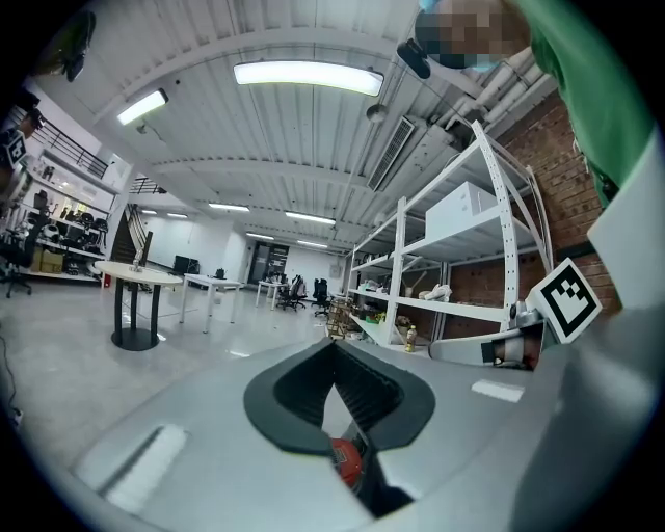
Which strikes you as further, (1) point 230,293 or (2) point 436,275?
(1) point 230,293

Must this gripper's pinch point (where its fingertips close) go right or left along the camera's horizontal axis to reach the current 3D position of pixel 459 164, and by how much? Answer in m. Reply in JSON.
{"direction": "right", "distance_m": 0.768}

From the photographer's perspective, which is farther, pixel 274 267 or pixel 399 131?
pixel 274 267

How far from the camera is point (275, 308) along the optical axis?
15.331ft

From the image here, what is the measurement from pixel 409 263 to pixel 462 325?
2.522 feet

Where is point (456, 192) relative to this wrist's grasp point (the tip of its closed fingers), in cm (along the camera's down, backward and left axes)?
(-47.7, -64.4, -74.8)

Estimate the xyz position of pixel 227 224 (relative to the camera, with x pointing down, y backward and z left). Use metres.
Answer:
(-1.277, -4.653, 3.506)

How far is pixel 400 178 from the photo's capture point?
187.8 centimetres

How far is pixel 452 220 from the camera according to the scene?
2.587ft

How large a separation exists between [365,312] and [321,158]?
2492 mm

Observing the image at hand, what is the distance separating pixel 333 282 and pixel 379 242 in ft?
10.089

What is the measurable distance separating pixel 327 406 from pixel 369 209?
12.110 ft

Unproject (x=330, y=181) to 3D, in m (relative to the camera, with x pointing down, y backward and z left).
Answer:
(-1.355, -2.435, 0.006)

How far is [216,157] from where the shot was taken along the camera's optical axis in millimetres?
2184

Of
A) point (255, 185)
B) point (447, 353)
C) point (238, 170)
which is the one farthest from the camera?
point (255, 185)

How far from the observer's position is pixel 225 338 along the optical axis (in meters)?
1.866

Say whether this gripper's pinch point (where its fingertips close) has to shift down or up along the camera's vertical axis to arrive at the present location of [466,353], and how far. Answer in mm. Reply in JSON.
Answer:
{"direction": "down", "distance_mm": 37}

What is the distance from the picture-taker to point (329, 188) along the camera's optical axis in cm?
303.4

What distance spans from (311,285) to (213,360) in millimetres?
4005

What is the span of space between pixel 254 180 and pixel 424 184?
3187mm

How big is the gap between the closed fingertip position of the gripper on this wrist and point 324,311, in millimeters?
5113

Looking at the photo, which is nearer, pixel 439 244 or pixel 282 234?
pixel 439 244

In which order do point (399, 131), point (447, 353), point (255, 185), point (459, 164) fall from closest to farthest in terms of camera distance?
point (447, 353)
point (459, 164)
point (399, 131)
point (255, 185)

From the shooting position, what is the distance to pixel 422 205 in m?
1.259

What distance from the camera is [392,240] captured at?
2.348 m

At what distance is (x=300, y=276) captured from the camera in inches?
197.76

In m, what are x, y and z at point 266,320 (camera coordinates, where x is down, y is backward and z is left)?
(1.274, -3.203, 1.426)
